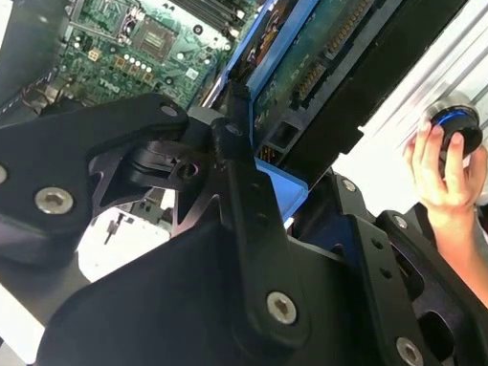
To pick up the processor chip @ <154, 39>, how wide is it across?
Answer: 1.6 in
Let me know the depth of the processor chip @ <154, 39>.
Answer: 17.3 in
